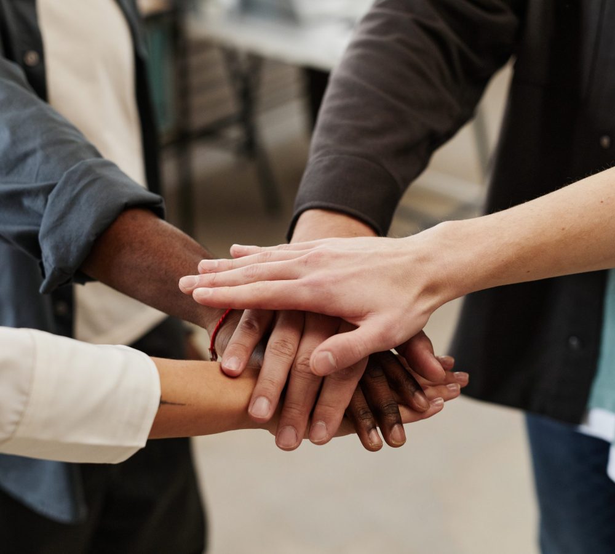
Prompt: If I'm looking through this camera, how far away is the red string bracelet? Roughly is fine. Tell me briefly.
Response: 33 inches from the camera.

